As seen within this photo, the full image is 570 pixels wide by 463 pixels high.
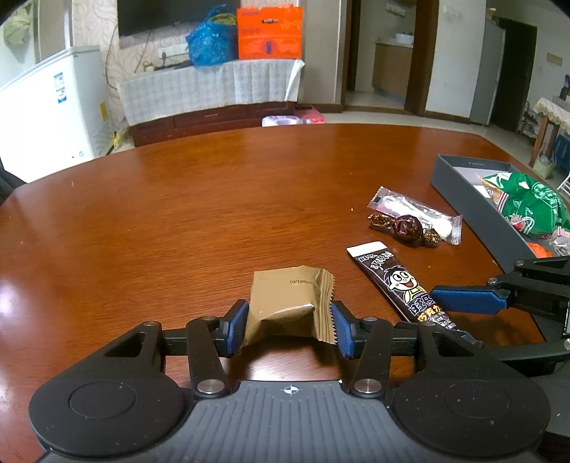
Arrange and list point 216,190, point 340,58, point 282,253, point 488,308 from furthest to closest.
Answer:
1. point 340,58
2. point 216,190
3. point 282,253
4. point 488,308

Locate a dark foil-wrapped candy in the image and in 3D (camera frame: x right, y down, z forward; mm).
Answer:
(406,226), at (119, -19, 241)

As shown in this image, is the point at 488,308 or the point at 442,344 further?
the point at 488,308

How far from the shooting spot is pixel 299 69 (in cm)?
160.6

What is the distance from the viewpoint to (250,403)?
5.9cm

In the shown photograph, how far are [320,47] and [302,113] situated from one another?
70.0 centimetres

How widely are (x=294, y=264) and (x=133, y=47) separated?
2.480 m

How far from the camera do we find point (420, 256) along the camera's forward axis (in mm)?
236

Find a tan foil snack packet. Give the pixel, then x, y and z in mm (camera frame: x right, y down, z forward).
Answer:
[285,303], at (0, 32, 147)

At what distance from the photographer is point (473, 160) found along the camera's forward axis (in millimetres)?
314

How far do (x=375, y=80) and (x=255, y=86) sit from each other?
2.564 m

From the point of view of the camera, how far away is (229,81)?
1.590 m

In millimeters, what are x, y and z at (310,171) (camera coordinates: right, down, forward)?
(34, -103, 352)

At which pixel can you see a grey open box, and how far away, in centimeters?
(463, 189), 26.9 centimeters

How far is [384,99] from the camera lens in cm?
297.9

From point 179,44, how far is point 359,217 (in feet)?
7.675

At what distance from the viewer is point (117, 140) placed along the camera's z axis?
5.873 ft

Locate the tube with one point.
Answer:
(403, 285)

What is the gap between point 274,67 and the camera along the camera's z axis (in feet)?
5.176

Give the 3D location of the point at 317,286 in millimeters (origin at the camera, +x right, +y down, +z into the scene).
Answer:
(20, 25, 161)

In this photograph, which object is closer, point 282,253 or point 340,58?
point 282,253

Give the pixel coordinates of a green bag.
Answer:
(531, 207)

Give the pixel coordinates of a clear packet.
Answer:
[410, 207]
